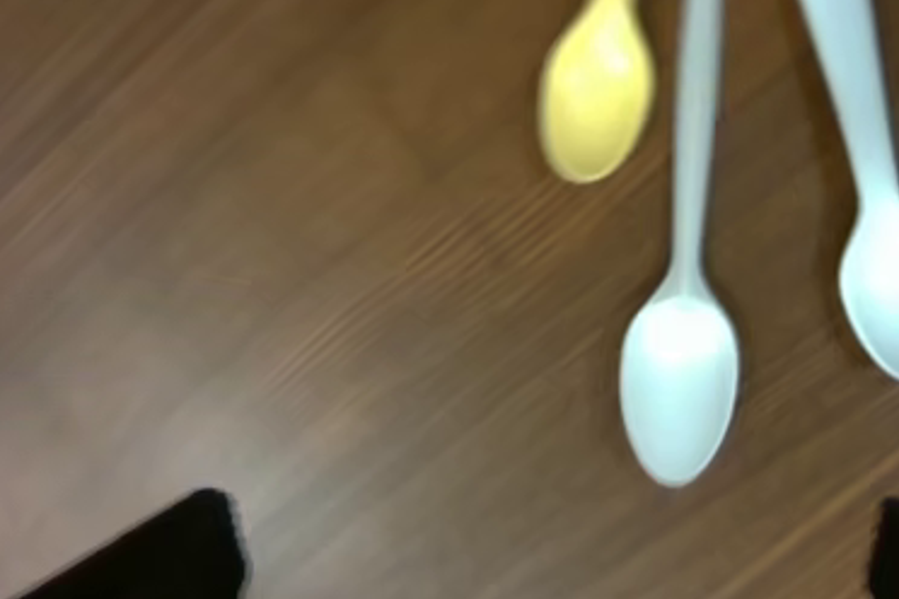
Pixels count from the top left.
Q: what depth is the white spoon at column 895, row 274 at
A: The camera sees the white spoon at column 895, row 274 at a depth of 24.5 cm.
Q: lateral delta fingertips to the white spoon at column 895, row 274
A: The left-right offset of the white spoon at column 895, row 274 with respect to the end effector is 10.6 cm right.
